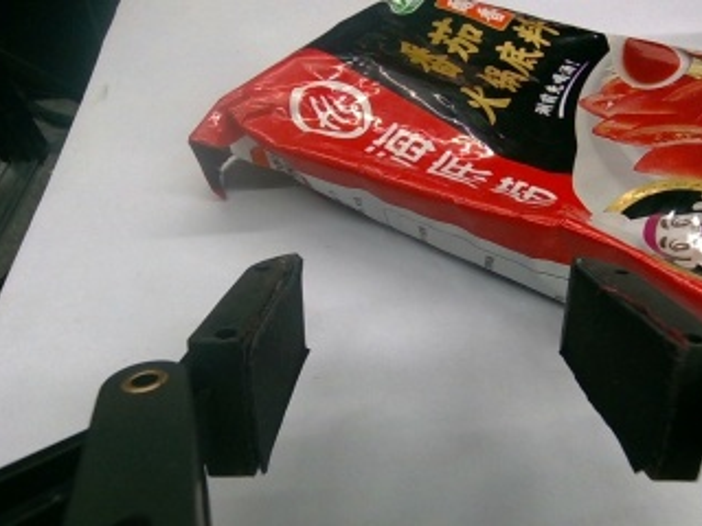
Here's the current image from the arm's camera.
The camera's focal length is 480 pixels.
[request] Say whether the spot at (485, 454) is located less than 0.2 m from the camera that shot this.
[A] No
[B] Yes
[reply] B
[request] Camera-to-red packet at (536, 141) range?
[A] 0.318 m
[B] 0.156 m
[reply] B
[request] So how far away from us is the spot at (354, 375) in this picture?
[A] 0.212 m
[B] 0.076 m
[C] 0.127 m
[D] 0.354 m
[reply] C
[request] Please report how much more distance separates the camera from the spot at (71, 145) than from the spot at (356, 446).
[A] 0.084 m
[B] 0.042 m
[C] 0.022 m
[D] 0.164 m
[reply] A
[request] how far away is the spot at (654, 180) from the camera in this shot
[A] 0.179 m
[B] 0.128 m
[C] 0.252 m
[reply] B
